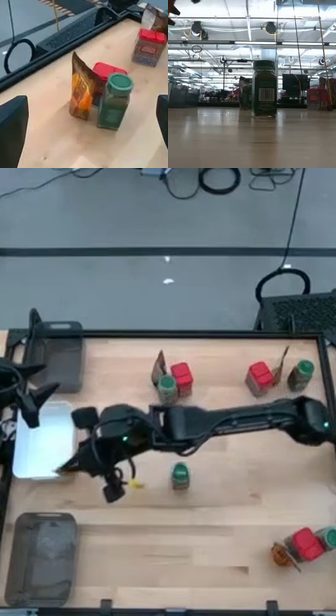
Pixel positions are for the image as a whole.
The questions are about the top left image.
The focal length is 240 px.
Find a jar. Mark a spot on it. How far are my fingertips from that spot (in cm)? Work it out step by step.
Where the fingertips would meet: pixel (90, 109), depth ≈ 11.0 cm
Jar: pixel (115, 101), depth ≈ 40.0 cm
Forward = object depth − fingertip depth = 40.0 − 11.0 = 29.0 cm
Right of the fingertips ≈ 6.9 cm
Down from the fingertips ≈ 3.8 cm
Straight-line distance = √(forward² + right² + down²) = √(29.0² + 6.9² + 3.8²) = 30.1 cm
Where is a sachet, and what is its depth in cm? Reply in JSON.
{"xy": [81, 86], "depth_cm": 42.9}
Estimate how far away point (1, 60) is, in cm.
197.9
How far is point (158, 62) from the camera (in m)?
0.65
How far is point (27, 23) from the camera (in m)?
2.50
